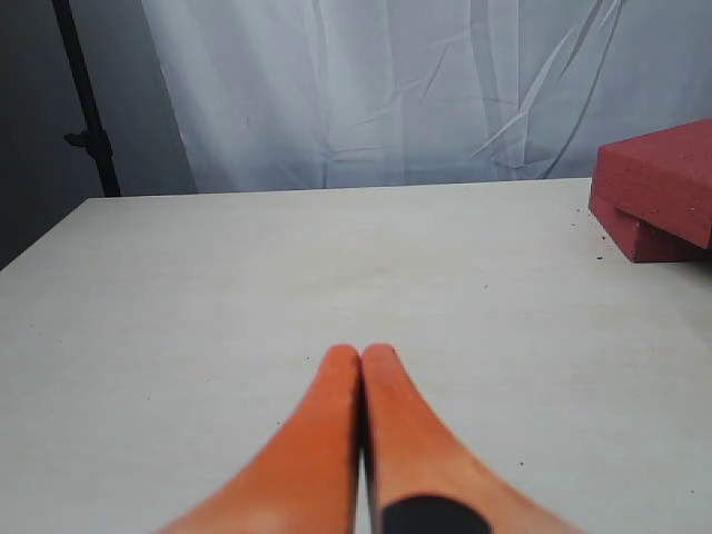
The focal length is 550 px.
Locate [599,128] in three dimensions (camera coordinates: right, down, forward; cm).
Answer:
(29.0, -13.4, 65.4)

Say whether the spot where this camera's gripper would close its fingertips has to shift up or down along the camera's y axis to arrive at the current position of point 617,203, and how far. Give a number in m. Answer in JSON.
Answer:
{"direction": "up", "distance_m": 0.066}

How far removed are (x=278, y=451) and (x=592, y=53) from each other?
0.646m

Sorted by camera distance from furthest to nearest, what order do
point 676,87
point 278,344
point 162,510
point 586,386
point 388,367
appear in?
point 676,87, point 278,344, point 586,386, point 162,510, point 388,367

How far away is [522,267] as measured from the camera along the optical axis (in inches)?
19.73

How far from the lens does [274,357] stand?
0.415m

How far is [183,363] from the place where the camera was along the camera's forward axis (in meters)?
0.417

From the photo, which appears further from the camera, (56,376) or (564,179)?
(564,179)

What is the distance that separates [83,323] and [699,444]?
460mm

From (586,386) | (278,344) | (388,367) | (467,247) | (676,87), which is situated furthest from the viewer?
(676,87)

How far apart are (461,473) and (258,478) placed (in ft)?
0.084

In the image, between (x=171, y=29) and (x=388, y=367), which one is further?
(x=171, y=29)

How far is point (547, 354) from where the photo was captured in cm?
39.8

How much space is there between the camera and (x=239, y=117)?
27.10 inches

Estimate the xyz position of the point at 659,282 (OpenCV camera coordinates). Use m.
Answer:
(0.258, 0.034, 0.468)

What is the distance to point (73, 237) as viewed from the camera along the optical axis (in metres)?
0.620

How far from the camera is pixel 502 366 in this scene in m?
0.389

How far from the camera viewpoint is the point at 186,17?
63.6 centimetres

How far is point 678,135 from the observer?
1.563 feet

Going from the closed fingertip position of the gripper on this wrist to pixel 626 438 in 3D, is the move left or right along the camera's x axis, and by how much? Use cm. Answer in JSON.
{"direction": "right", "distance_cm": 16.0}

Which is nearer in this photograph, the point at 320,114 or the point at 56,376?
the point at 56,376

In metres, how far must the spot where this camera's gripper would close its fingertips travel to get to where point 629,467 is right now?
0.264

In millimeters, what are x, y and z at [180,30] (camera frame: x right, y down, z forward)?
(-203, -247, 645)

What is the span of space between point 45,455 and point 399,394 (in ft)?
1.129

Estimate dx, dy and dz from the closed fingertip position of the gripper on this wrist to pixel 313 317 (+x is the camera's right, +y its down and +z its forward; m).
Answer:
(-0.036, 0.031, 0.337)

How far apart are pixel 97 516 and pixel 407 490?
309 mm

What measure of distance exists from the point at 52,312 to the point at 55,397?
0.121 m
